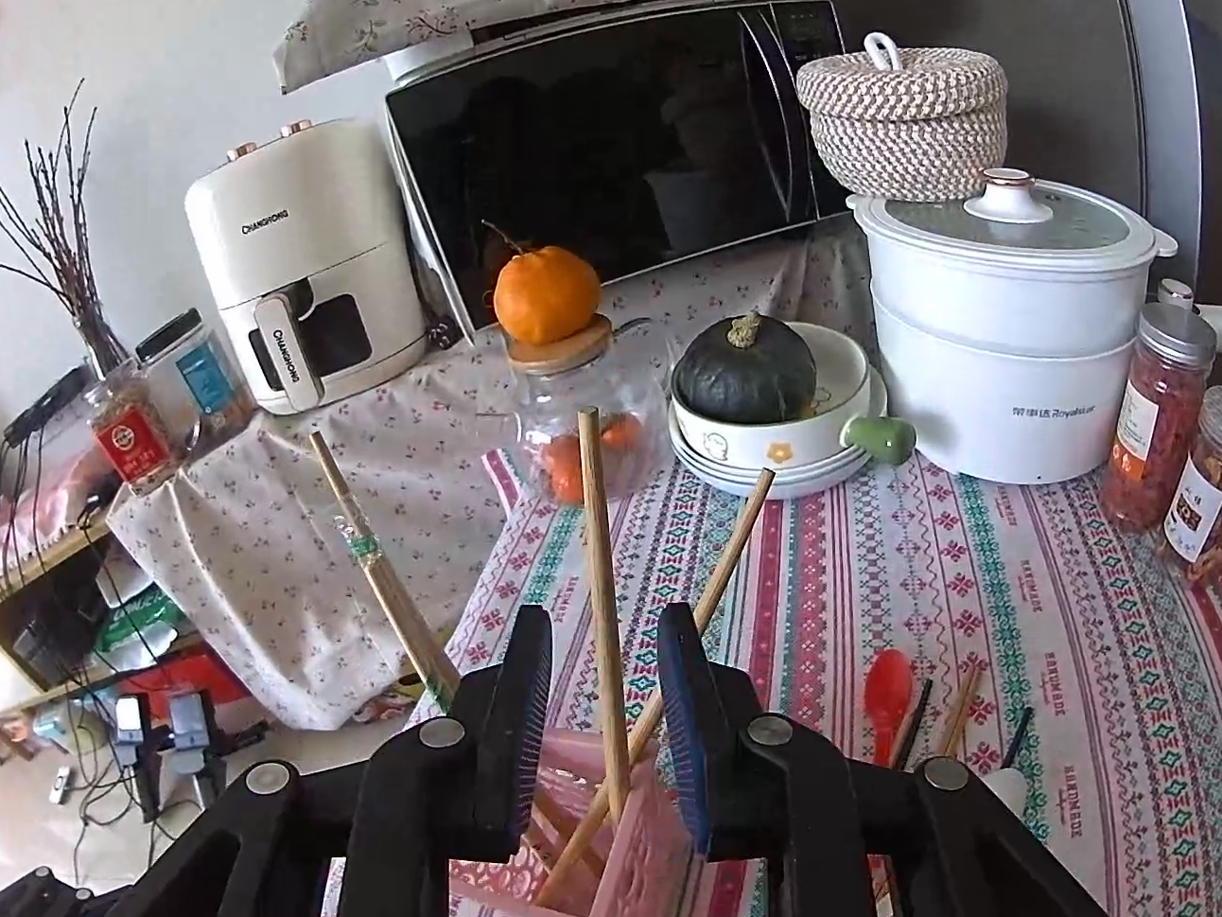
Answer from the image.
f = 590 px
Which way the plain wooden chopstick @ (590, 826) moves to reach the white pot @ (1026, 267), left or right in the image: right.
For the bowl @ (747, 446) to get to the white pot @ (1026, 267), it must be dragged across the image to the right.
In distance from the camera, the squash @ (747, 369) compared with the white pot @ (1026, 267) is farther.
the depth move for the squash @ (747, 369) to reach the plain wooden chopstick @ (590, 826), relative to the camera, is closer
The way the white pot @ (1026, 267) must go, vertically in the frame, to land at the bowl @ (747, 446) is down.
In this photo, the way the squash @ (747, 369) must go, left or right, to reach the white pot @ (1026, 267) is right.
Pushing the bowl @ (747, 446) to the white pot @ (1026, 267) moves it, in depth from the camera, closer
